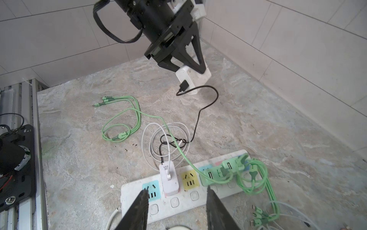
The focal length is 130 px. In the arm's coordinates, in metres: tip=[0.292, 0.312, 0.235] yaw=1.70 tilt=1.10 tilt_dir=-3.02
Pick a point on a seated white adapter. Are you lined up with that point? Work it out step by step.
Seated white adapter: at (168, 179)
Where the gripper would land, going straight down: (172, 215)
Offset right in the image ≈ -0.008 m
Offset up in the image ≈ 0.045 m
Image right, in the arm's axes = (cos(yaw), sin(yaw)) = (cos(1.70), sin(1.70)) = (-0.129, 0.992)
Image up, in the arm's axes = (-sin(yaw), cos(yaw)) = (-0.992, -0.129)
Move = offset right × image right + offset up × image up = -0.008 × (-0.129, 0.992) + 0.045 × (-0.992, -0.129) = (-0.044, -0.014) m
Goal = tip + move = (0.292, 0.312) + (-0.044, -0.014) = (0.248, 0.298) m
Distance to move = √((-0.044)² + (-0.014)²) = 0.046 m
Lined up (within 0.02 m)? 0.046 ≥ 0.02, so no
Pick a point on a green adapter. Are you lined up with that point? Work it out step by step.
Green adapter: at (218, 172)
Where the gripper would land, going straight down: (172, 215)
Offset right in the image ≈ 0.084 m
Offset up in the image ≈ 0.059 m
Image right, in the arm's axes = (cos(yaw), sin(yaw)) = (cos(1.70), sin(1.70)) = (-0.129, 0.992)
Image up, in the arm's axes = (-sin(yaw), cos(yaw)) = (-0.992, -0.129)
Move = offset right × image right + offset up × image up = 0.084 × (-0.129, 0.992) + 0.059 × (-0.992, -0.129) = (-0.069, 0.076) m
Goal = tip + move = (0.292, 0.312) + (-0.069, 0.076) = (0.223, 0.388) m
Distance to move = √((-0.069)² + 0.076²) = 0.103 m
Lined up (within 0.02 m)? 0.103 ≥ 0.02, so no
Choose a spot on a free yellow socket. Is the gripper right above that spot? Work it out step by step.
Free yellow socket: at (190, 180)
Where the gripper would land, going straight down: (172, 215)
Offset right in the image ≈ 0.038 m
Offset up in the image ≈ 0.059 m
Image right, in the arm's axes = (cos(yaw), sin(yaw)) = (cos(1.70), sin(1.70)) = (-0.129, 0.992)
Image up, in the arm's axes = (-sin(yaw), cos(yaw)) = (-0.992, -0.129)
Move = offset right × image right + offset up × image up = 0.038 × (-0.129, 0.992) + 0.059 × (-0.992, -0.129) = (-0.063, 0.030) m
Goal = tip + move = (0.292, 0.312) + (-0.063, 0.030) = (0.229, 0.342) m
Distance to move = √((-0.063)² + 0.030²) = 0.070 m
Lined up (within 0.02 m)? 0.070 ≥ 0.02, so no
